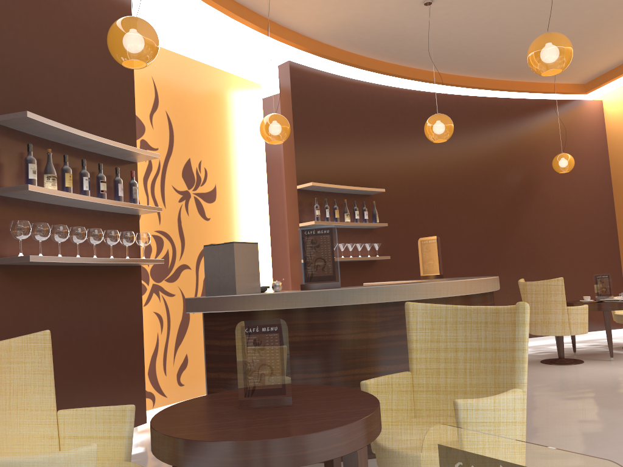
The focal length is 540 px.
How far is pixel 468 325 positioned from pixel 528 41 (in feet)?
18.0

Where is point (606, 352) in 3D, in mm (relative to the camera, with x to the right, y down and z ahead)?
(3799, 1533, 6953)

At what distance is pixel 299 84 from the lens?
21.4 ft

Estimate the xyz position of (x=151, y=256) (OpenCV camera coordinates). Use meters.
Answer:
(-1.63, 0.24, 5.50)

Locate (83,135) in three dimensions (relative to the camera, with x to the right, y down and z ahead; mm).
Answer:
(-1562, -673, 3698)

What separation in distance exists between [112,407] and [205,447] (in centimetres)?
81

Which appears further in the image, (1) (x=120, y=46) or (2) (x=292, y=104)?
(2) (x=292, y=104)

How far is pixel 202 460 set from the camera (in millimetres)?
1686

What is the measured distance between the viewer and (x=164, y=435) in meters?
1.79

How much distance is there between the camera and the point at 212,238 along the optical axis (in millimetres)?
6184

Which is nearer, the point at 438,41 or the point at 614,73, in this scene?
the point at 438,41

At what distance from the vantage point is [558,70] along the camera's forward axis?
3864 mm

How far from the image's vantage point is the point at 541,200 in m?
8.37

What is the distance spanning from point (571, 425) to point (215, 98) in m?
4.98

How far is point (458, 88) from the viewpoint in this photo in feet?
26.4

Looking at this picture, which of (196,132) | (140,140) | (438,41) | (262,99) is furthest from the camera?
(262,99)

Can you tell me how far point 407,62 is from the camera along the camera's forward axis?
23.8 ft

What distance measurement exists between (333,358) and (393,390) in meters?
0.67

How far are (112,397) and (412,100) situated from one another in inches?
223

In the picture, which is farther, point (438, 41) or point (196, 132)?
point (438, 41)

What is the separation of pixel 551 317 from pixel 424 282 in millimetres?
3470

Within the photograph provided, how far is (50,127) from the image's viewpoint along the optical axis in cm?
346

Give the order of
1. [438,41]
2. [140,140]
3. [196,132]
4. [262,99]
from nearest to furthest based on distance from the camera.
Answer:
[140,140]
[196,132]
[438,41]
[262,99]
